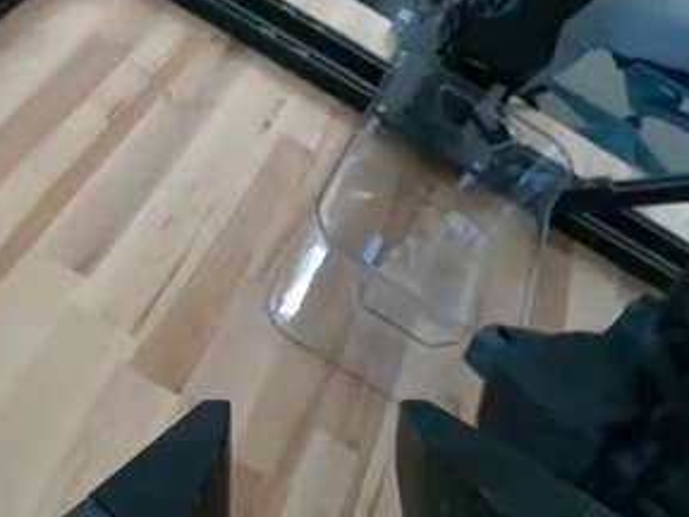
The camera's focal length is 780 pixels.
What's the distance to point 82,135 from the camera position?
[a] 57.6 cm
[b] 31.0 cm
a
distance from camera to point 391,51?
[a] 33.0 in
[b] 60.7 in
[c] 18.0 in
a
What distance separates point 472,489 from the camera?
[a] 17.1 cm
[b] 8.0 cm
b
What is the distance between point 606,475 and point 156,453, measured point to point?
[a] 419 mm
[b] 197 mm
b
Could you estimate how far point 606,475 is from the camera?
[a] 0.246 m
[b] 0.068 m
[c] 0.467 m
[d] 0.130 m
a
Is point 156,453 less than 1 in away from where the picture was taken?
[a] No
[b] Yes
a
